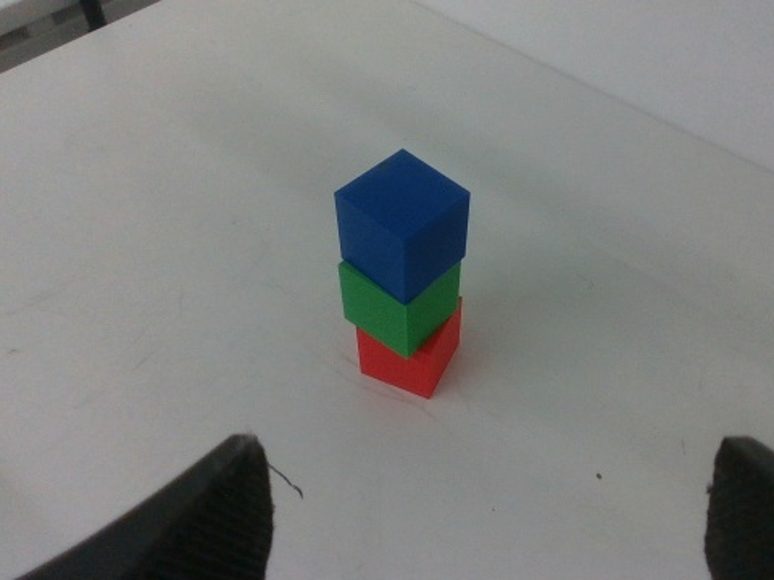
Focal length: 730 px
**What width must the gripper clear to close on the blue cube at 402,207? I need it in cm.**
7.5 cm

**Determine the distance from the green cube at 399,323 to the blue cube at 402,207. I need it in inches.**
3.1 in

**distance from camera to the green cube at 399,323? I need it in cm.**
41.1 cm

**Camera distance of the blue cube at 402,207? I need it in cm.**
36.1 cm

